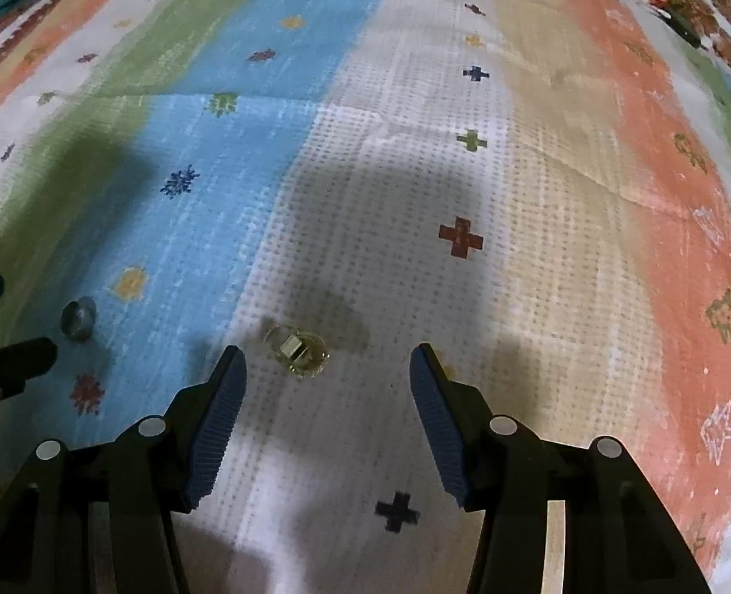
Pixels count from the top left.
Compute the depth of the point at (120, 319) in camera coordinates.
About 145 millimeters
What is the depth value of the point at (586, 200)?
About 167 millimeters
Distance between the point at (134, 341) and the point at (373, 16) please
About 272 millimeters
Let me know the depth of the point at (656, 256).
About 160 millimeters
